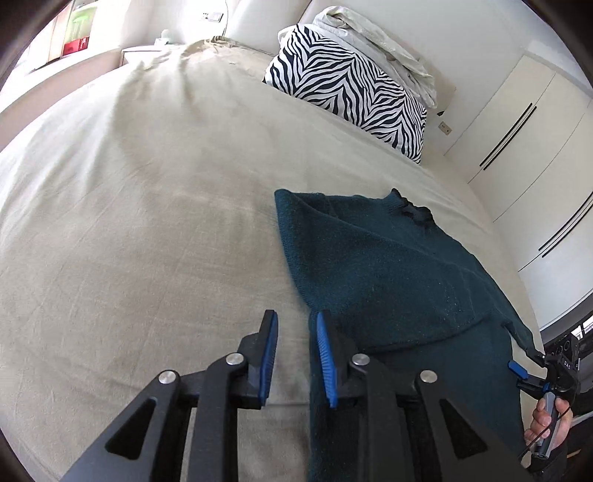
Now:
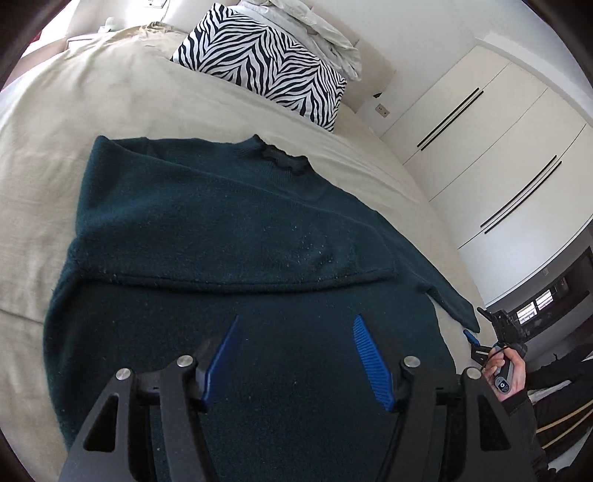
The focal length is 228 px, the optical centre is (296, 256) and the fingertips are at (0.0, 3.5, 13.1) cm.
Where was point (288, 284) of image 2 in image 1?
[445, 334]
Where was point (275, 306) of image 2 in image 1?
[441, 352]
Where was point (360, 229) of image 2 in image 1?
[470, 277]
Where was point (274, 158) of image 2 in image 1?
[410, 212]
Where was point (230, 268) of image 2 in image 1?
[419, 328]
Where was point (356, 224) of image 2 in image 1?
[468, 273]
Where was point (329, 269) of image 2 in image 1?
[461, 318]
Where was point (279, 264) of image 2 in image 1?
[440, 319]
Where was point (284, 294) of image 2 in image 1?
[439, 341]
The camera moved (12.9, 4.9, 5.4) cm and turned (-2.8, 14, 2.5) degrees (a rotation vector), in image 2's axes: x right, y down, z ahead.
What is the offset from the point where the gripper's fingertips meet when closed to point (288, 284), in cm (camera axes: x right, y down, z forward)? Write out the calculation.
Same point in image 1: (445, 334)
Lens distortion: too large to triangulate
Depth ≈ 20.1 cm
Right of the camera = (x − centre x) × depth / focal length = (288 − 296) × 20.1 / 228 = -0.7 cm
Down from the camera = (y − centre y) × depth / focal length = (284 − 256) × 20.1 / 228 = 2.5 cm
From the fingertips = (right, down, depth) − fingertips = (-0.7, 2.5, 20.1) − (0.0, 3.5, 13.1) = (-0.7, -1.0, 7.0) cm
Would closing now pinch that exact spot? no
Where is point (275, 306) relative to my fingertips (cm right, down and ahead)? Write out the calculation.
Same point in image 1: (441, 352)
Lens distortion: too large to triangulate
Depth ≈ 18.2 cm
Right of the camera = (x − centre x) × depth / focal length = (275 − 296) × 18.2 / 228 = -1.7 cm
Down from the camera = (y − centre y) × depth / focal length = (306 − 256) × 18.2 / 228 = 4.0 cm
From the fingertips = (right, down, depth) − fingertips = (-1.7, 4.0, 18.2) − (0.0, 3.5, 13.1) = (-1.7, 0.5, 5.1) cm
Would closing now pinch that exact spot? no
